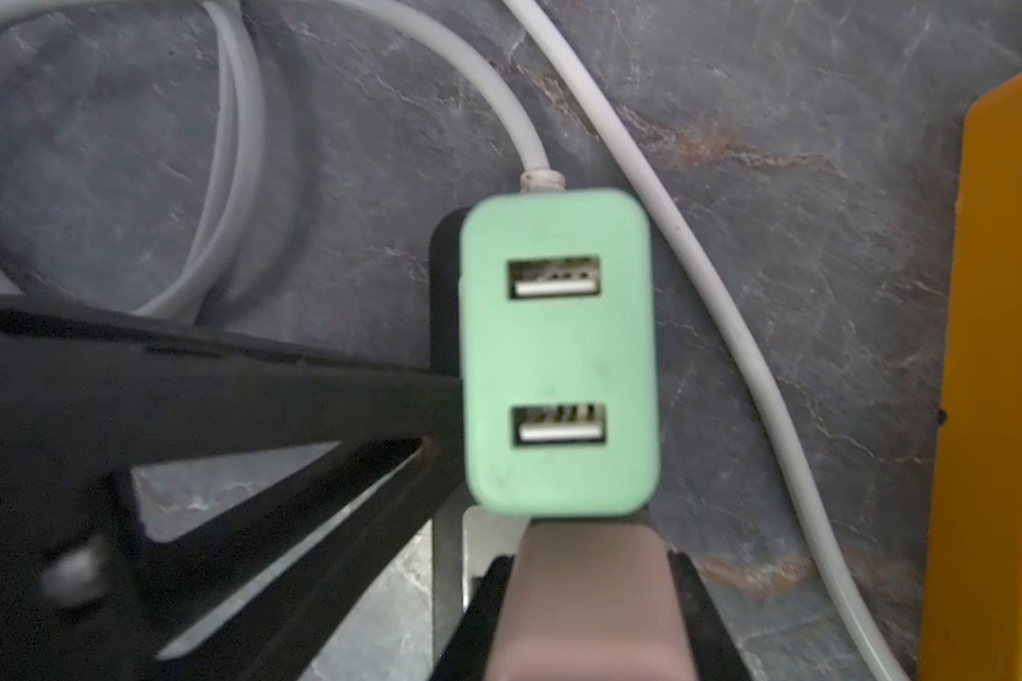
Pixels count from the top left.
**If the orange strip swapped spots with whatever lies at the centre of the frame, would the orange strip head left or right?
A: right B: left**
B

**If the orange strip were stacked directly on top of the pinkish-beige plug seen at x=590, y=662, which way would the orange strip have to shift sideways in the image: right or left?
A: left B: right**
A

**If the only one of the orange strip and the pinkish-beige plug seen at x=590, y=662 left unmoved is the one nearest the lens, is the orange strip left unmoved?
A: yes B: no**
B

